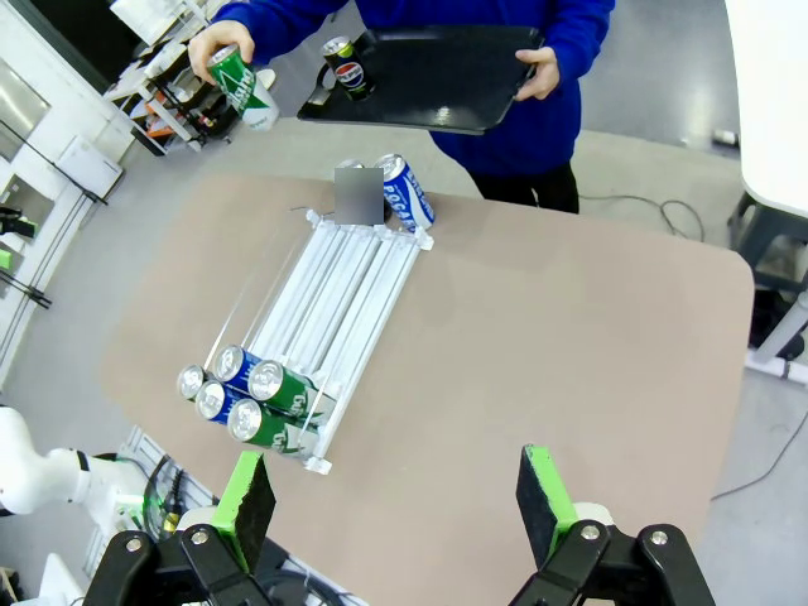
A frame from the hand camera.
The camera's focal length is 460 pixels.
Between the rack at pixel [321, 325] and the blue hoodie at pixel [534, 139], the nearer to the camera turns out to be the rack.
